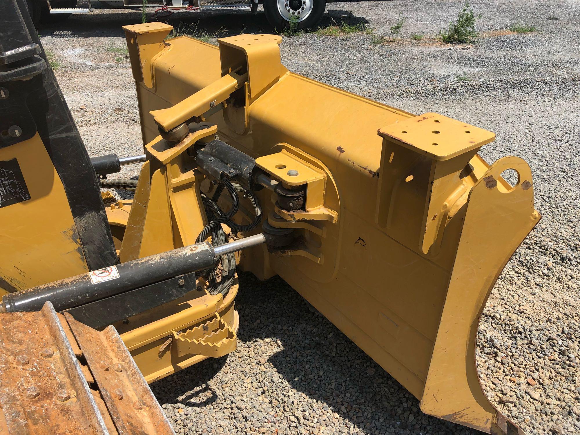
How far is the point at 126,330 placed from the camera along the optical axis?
2.08 m

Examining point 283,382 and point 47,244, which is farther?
point 283,382

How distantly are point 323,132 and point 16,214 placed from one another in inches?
53.2

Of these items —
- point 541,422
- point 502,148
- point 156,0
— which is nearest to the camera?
point 541,422

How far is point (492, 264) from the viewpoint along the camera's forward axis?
1771mm

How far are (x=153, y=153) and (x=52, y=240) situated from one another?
2.05 ft

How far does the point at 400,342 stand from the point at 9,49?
1901 millimetres

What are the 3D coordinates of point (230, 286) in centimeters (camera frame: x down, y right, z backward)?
(35, -30, -235)

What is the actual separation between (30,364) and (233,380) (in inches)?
54.3

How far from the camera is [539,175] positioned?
181 inches

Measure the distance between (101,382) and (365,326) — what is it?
52.6 inches

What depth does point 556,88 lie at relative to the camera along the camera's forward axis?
6.93 m

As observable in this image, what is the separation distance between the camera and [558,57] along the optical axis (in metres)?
8.21

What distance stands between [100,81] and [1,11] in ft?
20.7

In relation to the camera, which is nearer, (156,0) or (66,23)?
(156,0)

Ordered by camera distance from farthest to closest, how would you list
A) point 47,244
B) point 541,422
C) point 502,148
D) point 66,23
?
point 66,23 → point 502,148 → point 541,422 → point 47,244

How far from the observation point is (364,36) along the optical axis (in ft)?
31.9

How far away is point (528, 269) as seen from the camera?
11.1ft

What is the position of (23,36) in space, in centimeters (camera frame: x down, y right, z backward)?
(-61, -90, -156)

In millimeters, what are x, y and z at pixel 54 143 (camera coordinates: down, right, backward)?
(-289, -929, -1832)

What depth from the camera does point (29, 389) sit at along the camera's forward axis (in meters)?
1.22

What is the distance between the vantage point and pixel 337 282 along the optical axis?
238 centimetres

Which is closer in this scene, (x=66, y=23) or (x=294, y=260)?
(x=294, y=260)
